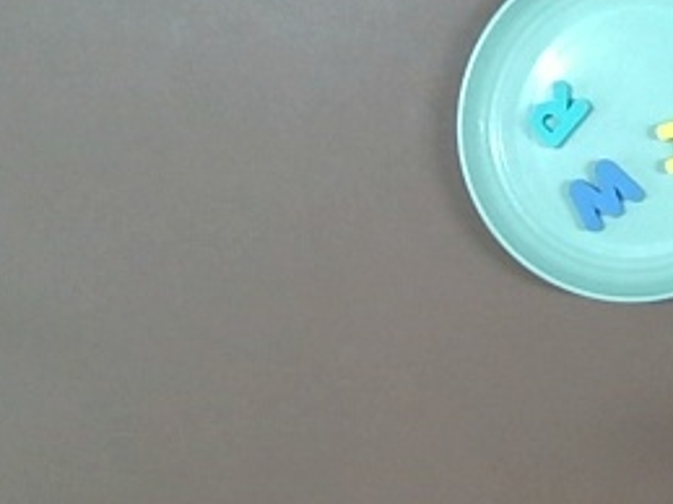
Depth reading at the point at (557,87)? approximately 57.6 cm
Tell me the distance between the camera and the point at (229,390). approximately 66.1 cm
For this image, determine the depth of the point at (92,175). approximately 66.2 cm
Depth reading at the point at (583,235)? approximately 58.4 cm
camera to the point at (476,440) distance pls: approximately 62.6 cm
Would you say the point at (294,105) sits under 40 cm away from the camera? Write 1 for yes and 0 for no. 0
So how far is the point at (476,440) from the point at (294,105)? approximately 23.4 cm
